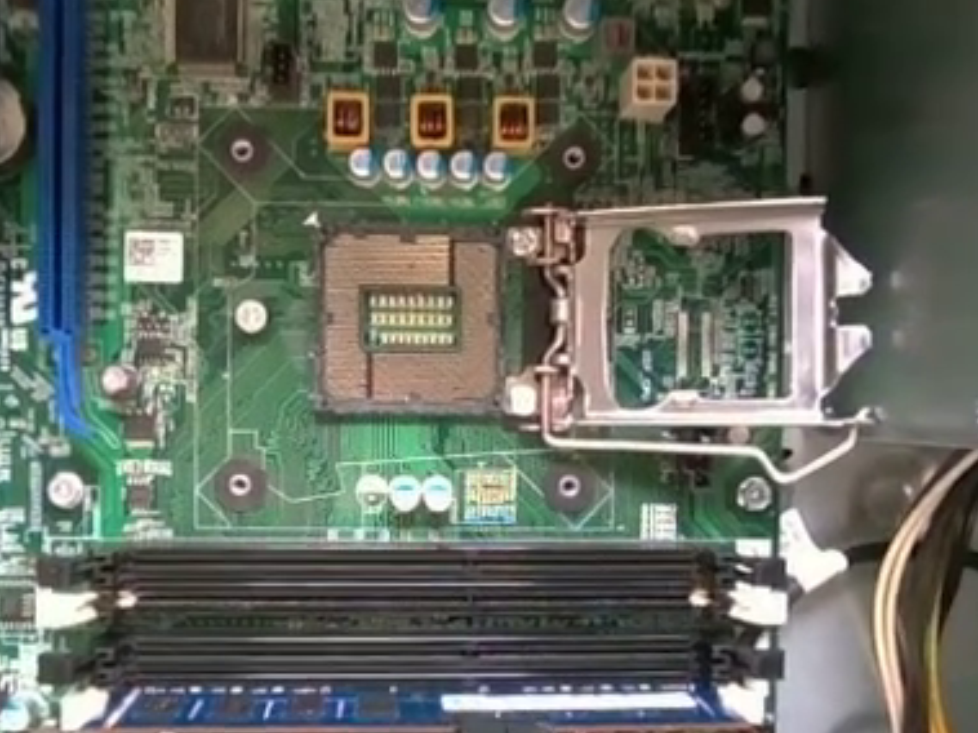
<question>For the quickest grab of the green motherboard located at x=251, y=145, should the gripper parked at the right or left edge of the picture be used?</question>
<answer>left</answer>
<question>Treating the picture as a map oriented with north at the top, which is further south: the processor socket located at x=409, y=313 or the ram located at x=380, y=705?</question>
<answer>the ram</answer>
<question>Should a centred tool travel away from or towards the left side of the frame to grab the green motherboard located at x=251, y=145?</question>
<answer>towards</answer>
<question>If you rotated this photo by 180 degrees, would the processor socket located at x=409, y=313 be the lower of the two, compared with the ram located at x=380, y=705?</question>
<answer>yes</answer>
